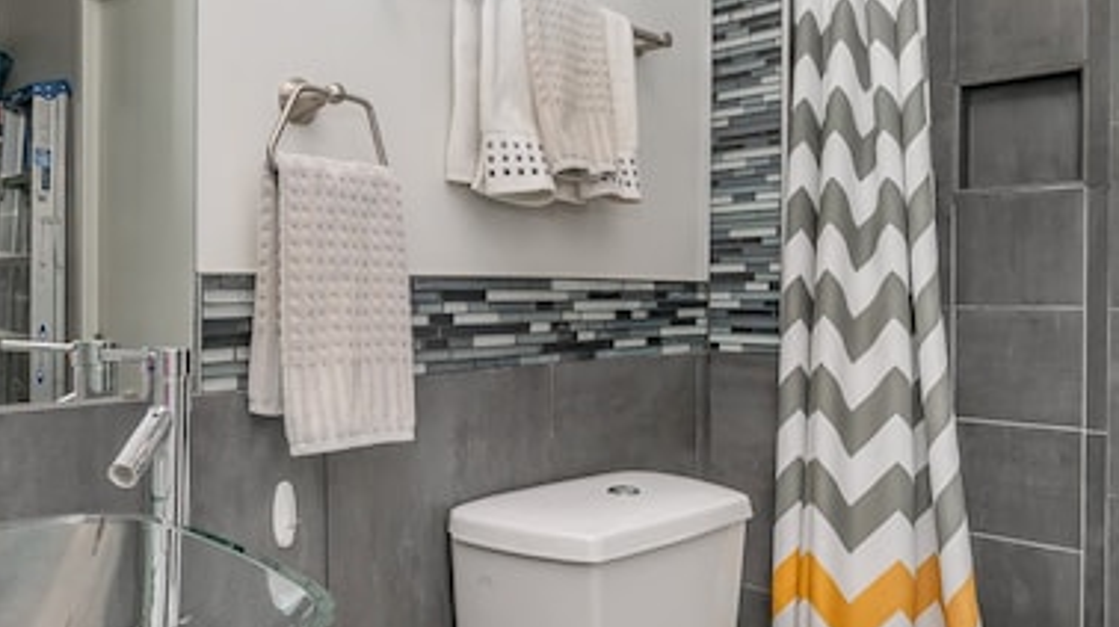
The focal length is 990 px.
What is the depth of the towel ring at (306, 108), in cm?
125.7
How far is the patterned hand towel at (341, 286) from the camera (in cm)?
120.0
